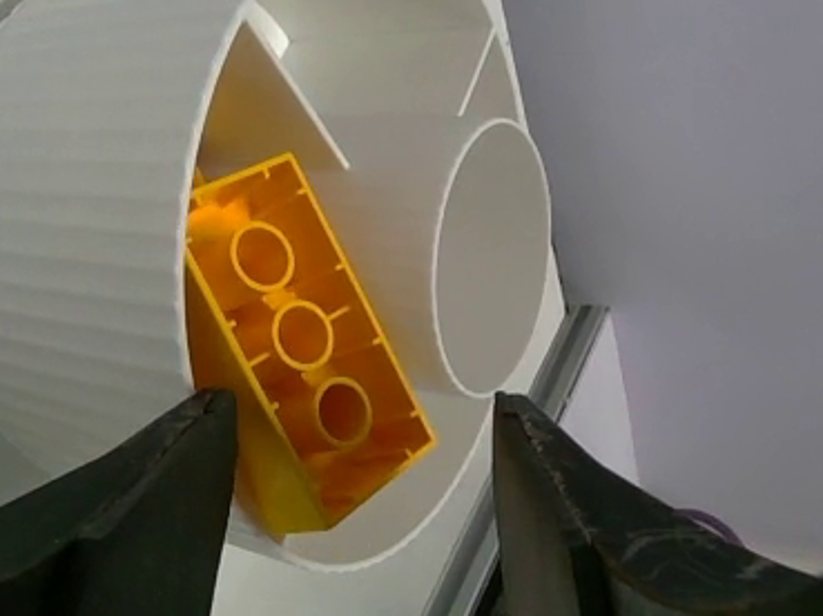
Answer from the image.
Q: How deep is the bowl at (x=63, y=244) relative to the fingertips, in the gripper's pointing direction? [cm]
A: 2.5
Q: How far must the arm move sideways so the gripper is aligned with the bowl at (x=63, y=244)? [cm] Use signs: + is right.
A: -5.3
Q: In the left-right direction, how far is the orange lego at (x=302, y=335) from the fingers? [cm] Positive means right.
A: -1.1
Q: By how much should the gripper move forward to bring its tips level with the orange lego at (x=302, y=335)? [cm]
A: 1.8
